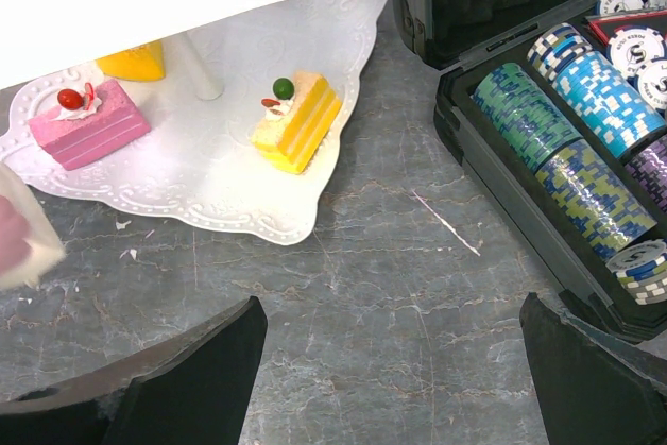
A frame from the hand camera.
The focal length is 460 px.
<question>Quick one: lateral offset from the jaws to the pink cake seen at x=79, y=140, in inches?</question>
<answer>8.7 inches to the left</answer>
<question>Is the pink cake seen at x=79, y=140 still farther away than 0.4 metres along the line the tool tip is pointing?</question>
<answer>no</answer>
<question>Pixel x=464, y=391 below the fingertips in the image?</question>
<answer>yes</answer>
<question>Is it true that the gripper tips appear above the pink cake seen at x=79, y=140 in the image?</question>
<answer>no</answer>
